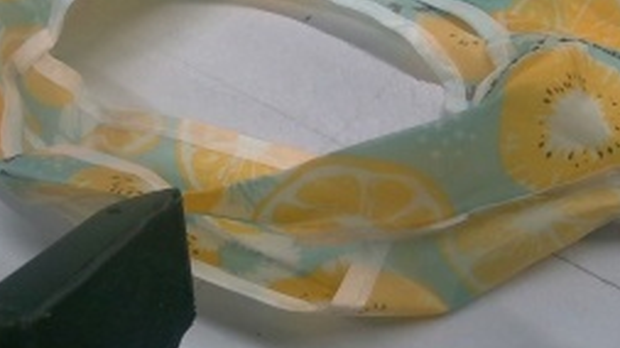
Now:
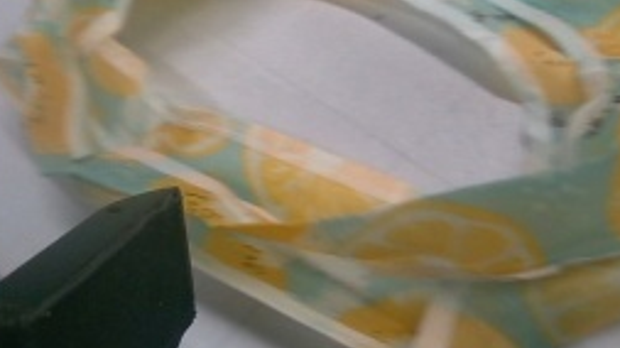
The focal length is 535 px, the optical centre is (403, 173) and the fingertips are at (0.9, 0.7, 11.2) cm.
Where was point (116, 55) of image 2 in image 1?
[50, 68]
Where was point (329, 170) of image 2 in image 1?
[257, 153]
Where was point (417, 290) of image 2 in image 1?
[344, 256]
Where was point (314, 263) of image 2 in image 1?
[249, 244]
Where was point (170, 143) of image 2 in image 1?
[106, 144]
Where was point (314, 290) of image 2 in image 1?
[250, 267]
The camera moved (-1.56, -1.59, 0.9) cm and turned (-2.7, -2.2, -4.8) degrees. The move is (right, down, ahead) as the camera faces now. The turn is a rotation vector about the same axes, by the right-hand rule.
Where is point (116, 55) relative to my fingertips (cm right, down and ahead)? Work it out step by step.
In image 1: (50, 68)
Lens distortion: small
Corrected for the turn = (50, 68) rotated by (2.7, 2.2, 4.8) degrees = (86, 16)
Shift in y = 16 - 55 = -39 px
Pixels from centre = 16 - 173 = -157 px
Depth = (focal length * move down - pixels from centre * move ahead) / shift = (535 * (-1.59) - (-157) * 0.9) / (-39) = (-850.65 - (-141.3)) / (-39) = -709.35 / (-39) = 18.2 cm
Right of the camera ≈ -9.9 cm
Down from the camera ≈ -4.1 cm
From the fingertips = (right, down, depth) - fingertips = (-9.9, -4.1, 18.2) - (0.9, 0.7, 11.2) = (-10.8, -4.8, 7.0) cm
Between the fingers? no
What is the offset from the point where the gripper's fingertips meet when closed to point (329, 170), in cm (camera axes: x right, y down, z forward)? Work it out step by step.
In image 1: (257, 153)
Lens distortion: small
Corrected for the turn = (257, 153) rotated by (2.7, 2.2, 4.8) degrees = (282, 117)
Shift in y = 117 - 170 = -53 px
Pixels from centre = 117 - 173 = -56 px
Depth = (focal length * move down - pixels from centre * move ahead) / shift = (535 * (-1.59) - (-56) * 0.9) / (-53) = (-850.65 - (-50.4)) / (-53) = -800.25 / (-53) = 15.1 cm
Right of the camera = (x - centre x) * depth / focal length = (329 - 403) * 15.1 / 535 = -2.1 cm
Down from the camera = (y - centre y) * depth / focal length = (170 - 173) * 15.1 / 535 = -0.1 cm
From the fingertips = (right, down, depth) - fingertips = (-2.1, -0.1, 15.1) - (0.9, 0.7, 11.2) = (-3.0, -0.8, 3.9) cm
Between the fingers? no
